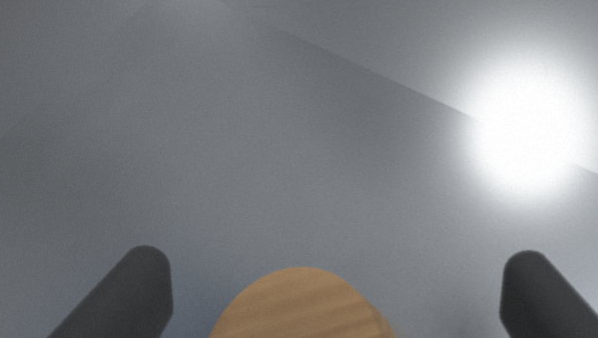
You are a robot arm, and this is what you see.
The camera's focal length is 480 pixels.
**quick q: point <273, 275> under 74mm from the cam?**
No.

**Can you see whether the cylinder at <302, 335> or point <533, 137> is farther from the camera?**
Point <533, 137>.

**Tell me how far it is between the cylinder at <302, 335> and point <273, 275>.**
Approximately 22mm.

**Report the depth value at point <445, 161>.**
Approximately 175mm.

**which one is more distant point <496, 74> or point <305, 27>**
Point <305, 27>.

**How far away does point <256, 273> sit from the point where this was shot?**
Approximately 187mm.

